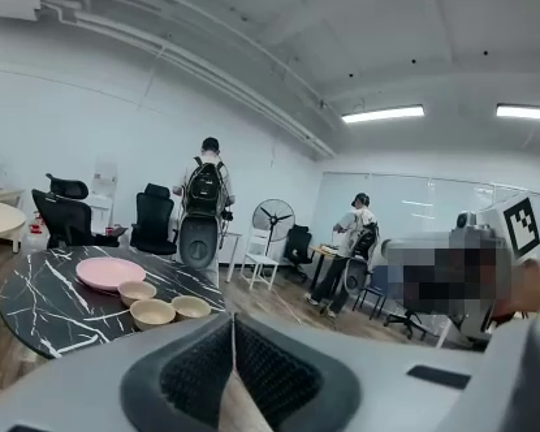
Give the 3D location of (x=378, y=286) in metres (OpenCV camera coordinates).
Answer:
(1.710, 1.078, 2.886)

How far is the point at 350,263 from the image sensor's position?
251.8 cm

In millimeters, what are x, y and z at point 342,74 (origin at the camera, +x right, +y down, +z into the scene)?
(1349, -2423, 3014)

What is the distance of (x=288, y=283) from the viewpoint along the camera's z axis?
3.418m

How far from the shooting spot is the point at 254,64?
2749 millimetres

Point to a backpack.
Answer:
(207, 194)

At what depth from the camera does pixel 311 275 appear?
3.941 metres

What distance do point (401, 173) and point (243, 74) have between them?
316.0 centimetres

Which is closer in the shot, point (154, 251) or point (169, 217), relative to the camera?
point (154, 251)

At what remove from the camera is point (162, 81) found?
2109 millimetres

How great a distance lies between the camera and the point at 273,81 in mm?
3069

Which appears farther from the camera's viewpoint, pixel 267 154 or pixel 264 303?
pixel 267 154

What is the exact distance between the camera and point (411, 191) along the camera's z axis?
10.452 feet

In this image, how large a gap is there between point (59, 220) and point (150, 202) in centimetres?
131.0

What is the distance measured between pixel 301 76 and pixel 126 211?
11.541ft

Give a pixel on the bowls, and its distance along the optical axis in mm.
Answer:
[152, 314], 436 mm

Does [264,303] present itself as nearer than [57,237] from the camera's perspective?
No

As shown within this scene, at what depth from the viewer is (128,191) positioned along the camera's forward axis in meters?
2.010

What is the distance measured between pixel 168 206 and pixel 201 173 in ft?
3.658

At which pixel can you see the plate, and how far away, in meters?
(109,273), 0.548 meters
